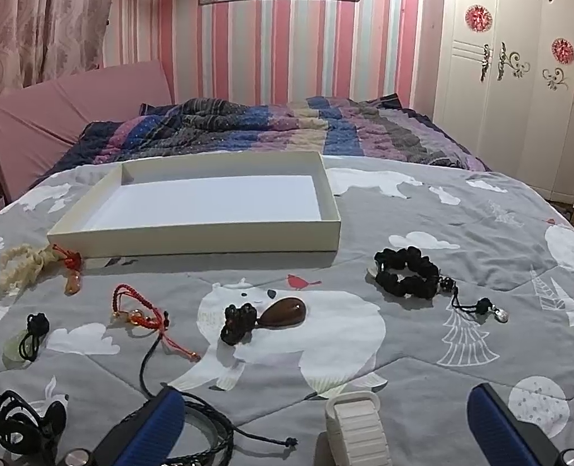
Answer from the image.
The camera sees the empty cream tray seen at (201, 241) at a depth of one foot.
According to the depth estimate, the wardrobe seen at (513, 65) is six feet from the camera.
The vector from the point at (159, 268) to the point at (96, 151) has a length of five feet.
